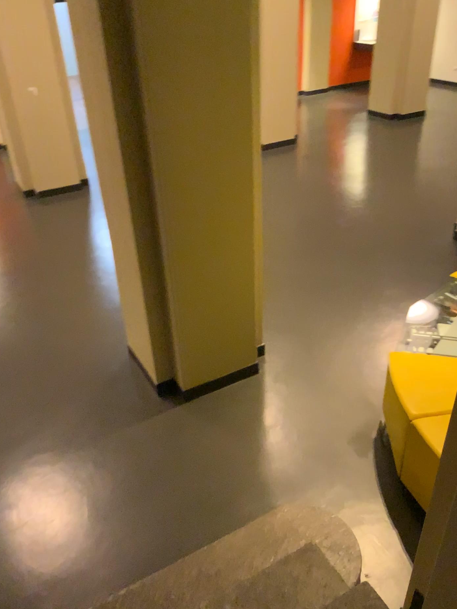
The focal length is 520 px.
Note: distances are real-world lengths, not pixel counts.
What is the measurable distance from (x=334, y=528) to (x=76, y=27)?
2639mm

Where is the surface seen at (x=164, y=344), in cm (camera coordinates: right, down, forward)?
(-39, 25, 321)

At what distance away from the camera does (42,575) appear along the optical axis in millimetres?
2411

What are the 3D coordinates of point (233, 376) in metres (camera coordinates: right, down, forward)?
(0.03, 0.48, 3.48)

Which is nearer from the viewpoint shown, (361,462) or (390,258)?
(361,462)

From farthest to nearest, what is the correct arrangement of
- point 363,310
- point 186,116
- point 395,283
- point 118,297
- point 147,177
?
1. point 395,283
2. point 363,310
3. point 118,297
4. point 147,177
5. point 186,116

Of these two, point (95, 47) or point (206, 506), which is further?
point (206, 506)

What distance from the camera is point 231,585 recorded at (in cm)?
211

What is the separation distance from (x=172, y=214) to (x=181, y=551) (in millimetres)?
1637

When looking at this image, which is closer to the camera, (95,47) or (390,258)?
(95,47)

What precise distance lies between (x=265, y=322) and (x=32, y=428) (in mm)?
1790

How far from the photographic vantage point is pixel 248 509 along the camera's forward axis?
2.63 metres

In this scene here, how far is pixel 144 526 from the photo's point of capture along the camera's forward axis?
2.60m

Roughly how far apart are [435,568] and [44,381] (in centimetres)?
289

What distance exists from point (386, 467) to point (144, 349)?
156 centimetres

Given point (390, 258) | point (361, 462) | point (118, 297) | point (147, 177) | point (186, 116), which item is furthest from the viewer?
point (390, 258)

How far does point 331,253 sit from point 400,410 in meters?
2.53

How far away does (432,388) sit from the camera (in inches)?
100

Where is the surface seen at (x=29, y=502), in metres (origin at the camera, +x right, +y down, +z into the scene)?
(-1.04, 1.03, 2.75)

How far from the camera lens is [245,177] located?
9.21 feet

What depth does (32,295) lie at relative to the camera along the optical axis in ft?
14.8

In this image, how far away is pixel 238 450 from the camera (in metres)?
2.98

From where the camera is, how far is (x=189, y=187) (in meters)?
2.66
